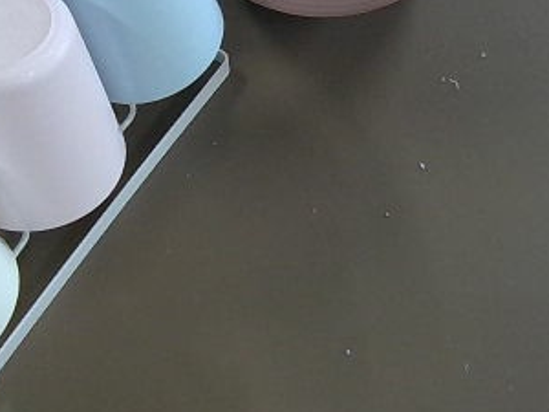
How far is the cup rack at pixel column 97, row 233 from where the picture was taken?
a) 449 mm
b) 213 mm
a) 449 mm

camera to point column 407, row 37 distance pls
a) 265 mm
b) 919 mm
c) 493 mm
c) 493 mm

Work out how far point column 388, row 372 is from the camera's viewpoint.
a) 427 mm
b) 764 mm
a) 427 mm

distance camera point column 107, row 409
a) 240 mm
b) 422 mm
b) 422 mm

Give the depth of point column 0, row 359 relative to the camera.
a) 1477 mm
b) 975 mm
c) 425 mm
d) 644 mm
c) 425 mm

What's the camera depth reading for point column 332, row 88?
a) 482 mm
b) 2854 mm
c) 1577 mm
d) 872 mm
a) 482 mm

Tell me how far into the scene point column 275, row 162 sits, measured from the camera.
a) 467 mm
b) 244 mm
a) 467 mm

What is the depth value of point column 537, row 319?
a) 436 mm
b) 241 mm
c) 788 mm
a) 436 mm

